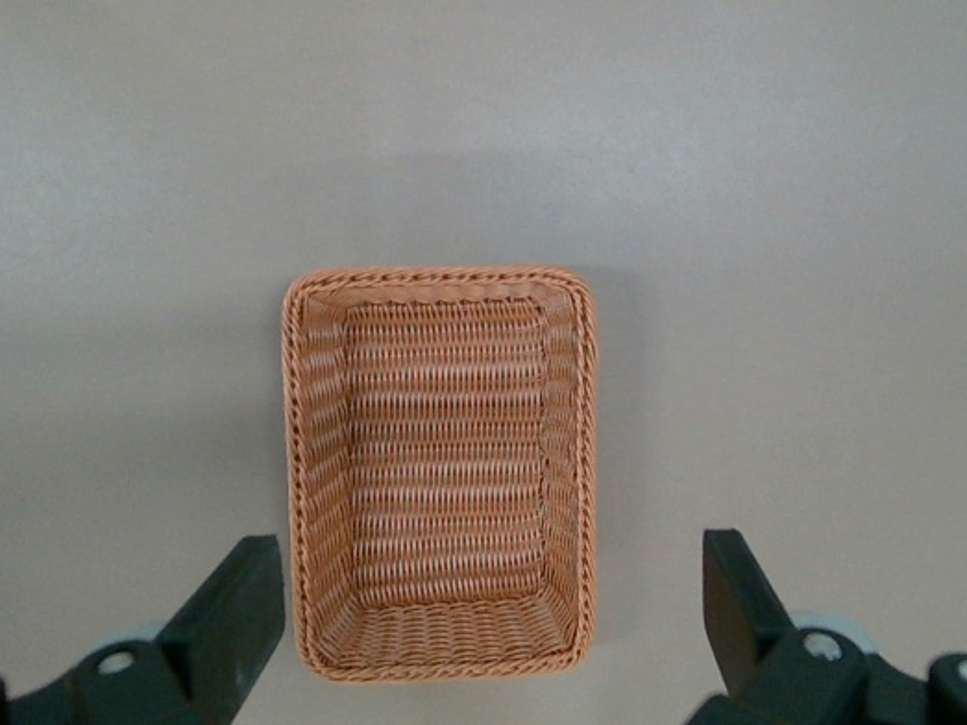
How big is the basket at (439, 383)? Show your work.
Physical size ≈ 34.1 cm
Opposite edges: (440, 269), (440, 677)
Size in pixels = 677 - 269 = 408 px
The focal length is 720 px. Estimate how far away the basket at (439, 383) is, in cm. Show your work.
Distance = focal length · physical size / size in pixels = 720 · 34.1 / 408 = 60.2 cm
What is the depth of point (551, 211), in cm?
61.4
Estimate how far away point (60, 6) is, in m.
0.579
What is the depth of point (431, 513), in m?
0.634
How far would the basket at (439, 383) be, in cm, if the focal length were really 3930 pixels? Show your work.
Distance = focal length · physical size / size in pixels = 3930 · 34.1 / 408 = 328.5 cm
